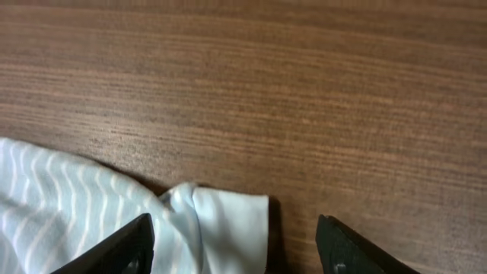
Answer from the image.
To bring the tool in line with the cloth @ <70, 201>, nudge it left.
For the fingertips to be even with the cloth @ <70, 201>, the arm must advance 3.2 centimeters.
